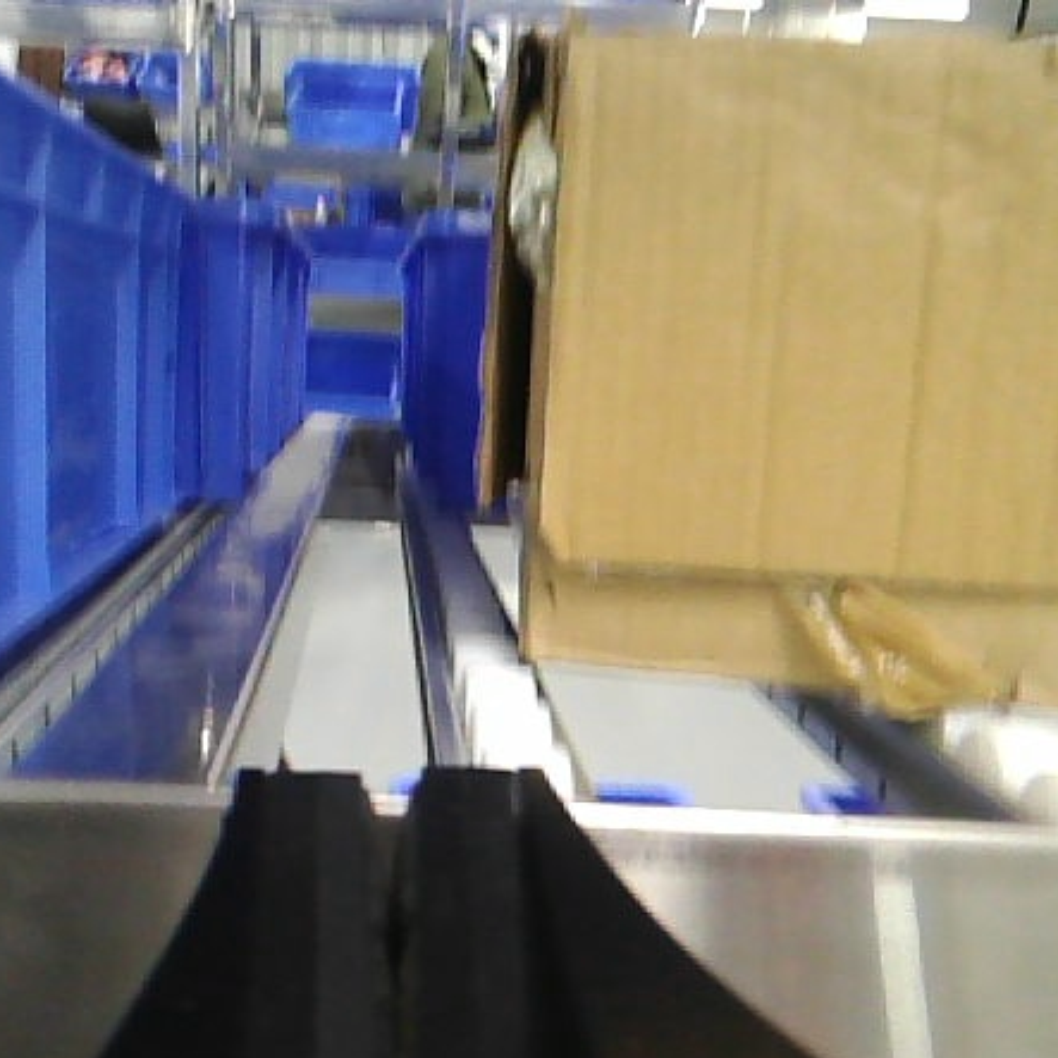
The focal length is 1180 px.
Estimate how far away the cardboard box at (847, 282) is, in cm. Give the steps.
Real size ≈ 19.2 cm
Edges: (835, 688), (855, 46)
Size in pixels = √((855 - 835)² + (688 - 46)²) = 642 px
Depth = focal length · real size / size in pixels = 1180 · 19.2 / 642 = 35.3 cm
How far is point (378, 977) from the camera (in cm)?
8.5
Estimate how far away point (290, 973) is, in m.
0.085
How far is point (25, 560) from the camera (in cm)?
38.4
